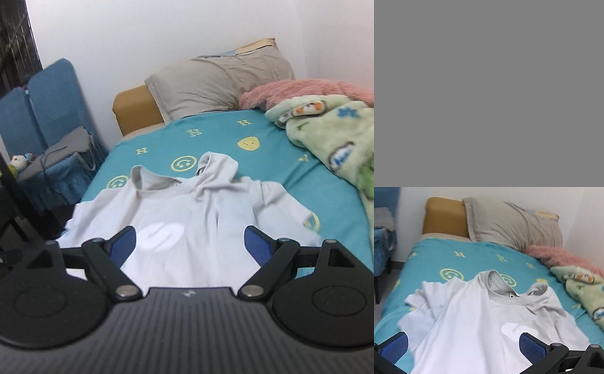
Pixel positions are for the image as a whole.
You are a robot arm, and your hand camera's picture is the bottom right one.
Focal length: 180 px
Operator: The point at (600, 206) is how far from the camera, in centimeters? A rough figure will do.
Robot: 102 centimeters.
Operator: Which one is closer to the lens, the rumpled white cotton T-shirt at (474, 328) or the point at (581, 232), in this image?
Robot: The rumpled white cotton T-shirt at (474, 328).
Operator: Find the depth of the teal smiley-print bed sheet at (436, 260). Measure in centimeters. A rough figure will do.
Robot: 55 centimeters.
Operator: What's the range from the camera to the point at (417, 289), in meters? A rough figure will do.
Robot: 0.40 meters.
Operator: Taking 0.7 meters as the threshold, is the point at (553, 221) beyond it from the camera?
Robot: Yes.
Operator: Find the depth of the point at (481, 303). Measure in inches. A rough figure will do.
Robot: 16 inches.
